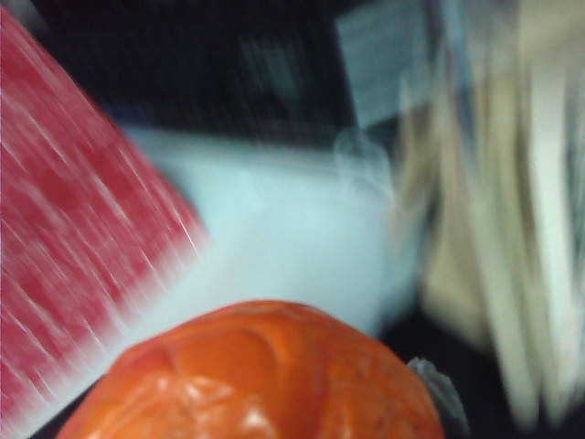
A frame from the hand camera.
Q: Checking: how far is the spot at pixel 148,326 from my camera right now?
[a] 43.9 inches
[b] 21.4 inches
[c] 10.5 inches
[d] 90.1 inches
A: [c] 10.5 inches
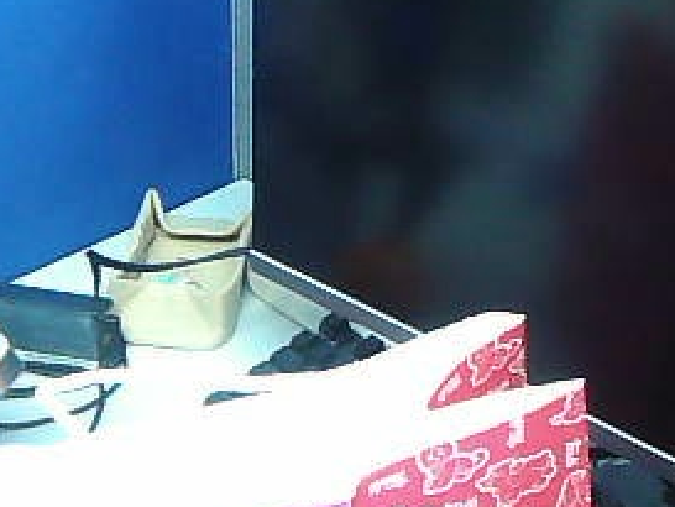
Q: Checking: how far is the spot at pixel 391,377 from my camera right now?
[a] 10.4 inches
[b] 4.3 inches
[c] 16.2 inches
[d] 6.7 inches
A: [c] 16.2 inches
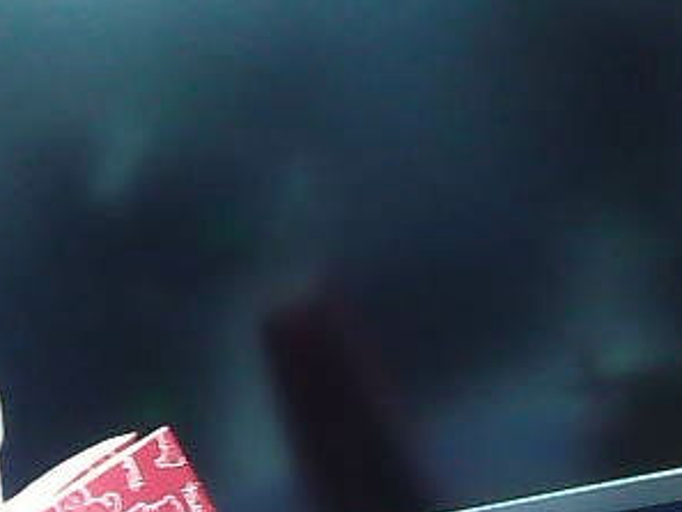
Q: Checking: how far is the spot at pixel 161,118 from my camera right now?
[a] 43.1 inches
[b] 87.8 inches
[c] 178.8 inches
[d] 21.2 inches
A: [d] 21.2 inches
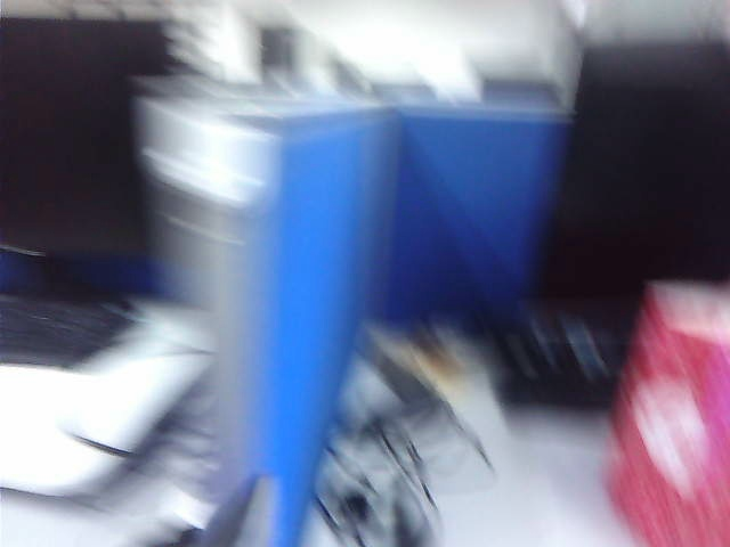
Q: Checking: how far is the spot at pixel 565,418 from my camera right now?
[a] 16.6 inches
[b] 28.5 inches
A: [b] 28.5 inches
